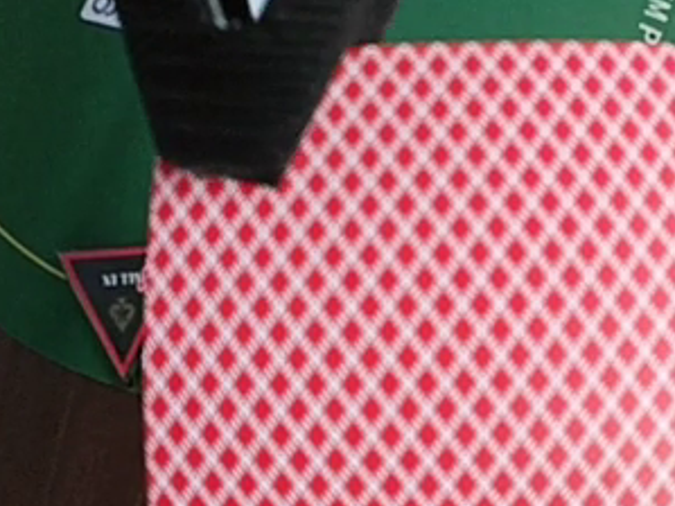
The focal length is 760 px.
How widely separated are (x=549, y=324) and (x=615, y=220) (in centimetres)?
1.3

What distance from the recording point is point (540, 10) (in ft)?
1.02

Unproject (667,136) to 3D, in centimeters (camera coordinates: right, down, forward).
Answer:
(3.6, -1.3, 7.8)

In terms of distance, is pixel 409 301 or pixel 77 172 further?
pixel 77 172

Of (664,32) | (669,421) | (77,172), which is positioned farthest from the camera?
(77,172)

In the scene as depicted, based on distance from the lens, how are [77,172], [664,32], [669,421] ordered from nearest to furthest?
[669,421], [664,32], [77,172]

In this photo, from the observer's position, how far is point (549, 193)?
0.08 metres

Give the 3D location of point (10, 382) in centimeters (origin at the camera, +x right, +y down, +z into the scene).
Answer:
(-15.2, 5.9, 32.7)

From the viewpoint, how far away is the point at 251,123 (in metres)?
0.08

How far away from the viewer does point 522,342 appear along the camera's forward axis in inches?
3.04

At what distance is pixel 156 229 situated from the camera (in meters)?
0.08

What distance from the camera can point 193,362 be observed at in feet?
0.27

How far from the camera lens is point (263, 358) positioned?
0.265 ft

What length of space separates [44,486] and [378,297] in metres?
0.29

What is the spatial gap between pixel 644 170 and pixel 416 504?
0.04 metres

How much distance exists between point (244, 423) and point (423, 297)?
0.077 ft

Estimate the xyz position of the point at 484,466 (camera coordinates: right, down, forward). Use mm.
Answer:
(15, 23, 77)

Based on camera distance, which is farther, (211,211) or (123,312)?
(123,312)

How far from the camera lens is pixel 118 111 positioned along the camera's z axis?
1.104ft

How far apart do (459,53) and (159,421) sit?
0.172 ft

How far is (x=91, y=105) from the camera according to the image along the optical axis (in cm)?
34.0

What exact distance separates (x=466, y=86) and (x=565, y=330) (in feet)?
0.09
